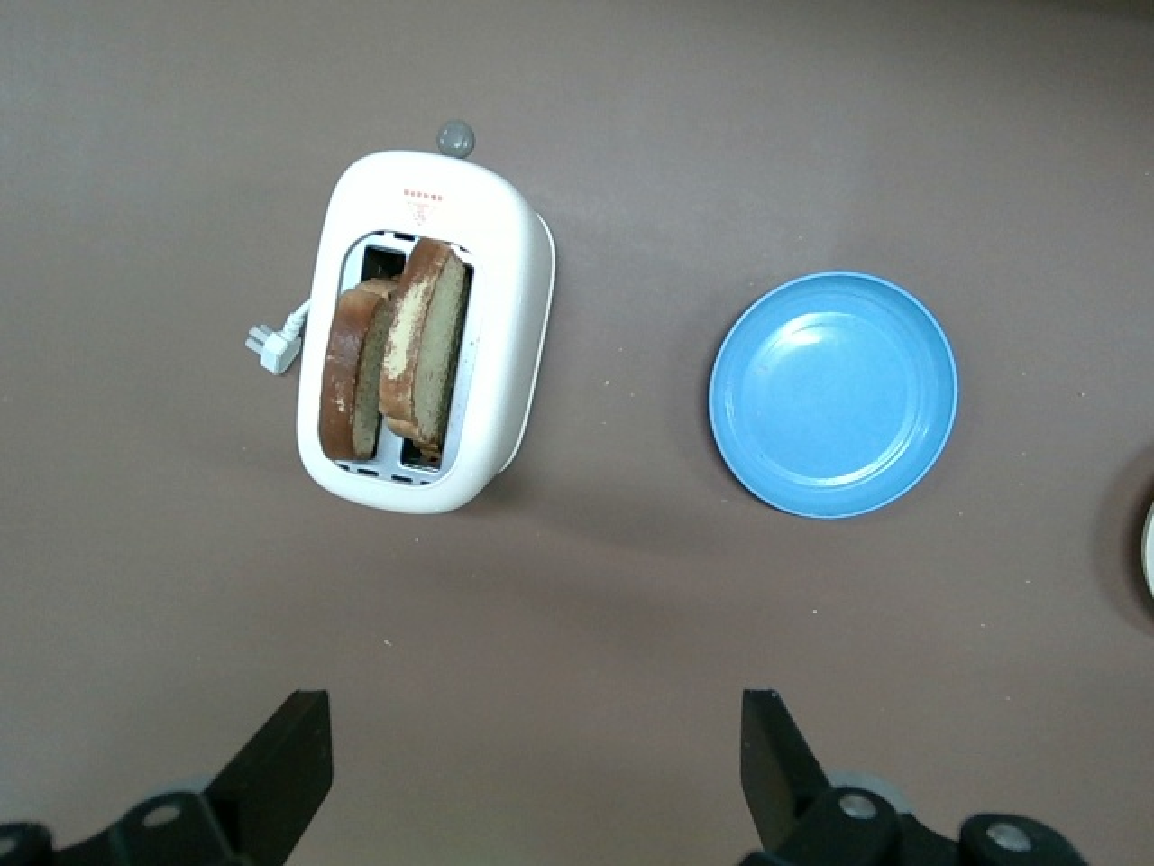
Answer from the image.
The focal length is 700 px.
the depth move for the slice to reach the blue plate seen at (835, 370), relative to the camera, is farther
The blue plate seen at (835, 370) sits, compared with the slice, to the right in the photo.
